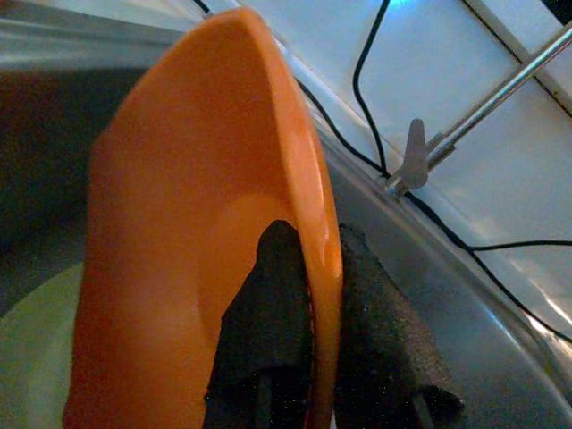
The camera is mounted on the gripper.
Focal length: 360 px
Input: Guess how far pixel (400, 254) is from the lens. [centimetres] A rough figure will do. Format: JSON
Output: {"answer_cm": 41}
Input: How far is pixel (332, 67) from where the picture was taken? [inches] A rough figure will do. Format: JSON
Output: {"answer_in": 17}
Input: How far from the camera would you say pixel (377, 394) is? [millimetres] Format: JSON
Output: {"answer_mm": 57}
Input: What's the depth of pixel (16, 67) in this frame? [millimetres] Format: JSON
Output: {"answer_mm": 140}
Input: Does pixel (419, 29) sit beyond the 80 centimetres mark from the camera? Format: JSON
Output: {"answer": false}
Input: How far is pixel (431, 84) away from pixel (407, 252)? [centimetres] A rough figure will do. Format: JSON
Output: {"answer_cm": 20}
